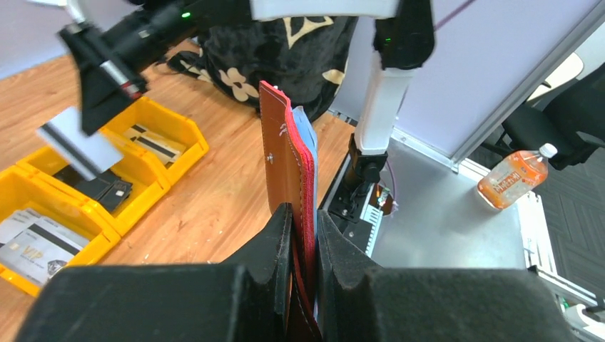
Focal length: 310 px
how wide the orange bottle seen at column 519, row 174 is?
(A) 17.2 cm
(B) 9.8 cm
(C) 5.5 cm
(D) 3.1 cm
(B)
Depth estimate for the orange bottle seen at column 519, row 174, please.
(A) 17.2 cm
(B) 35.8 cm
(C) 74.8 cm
(C)
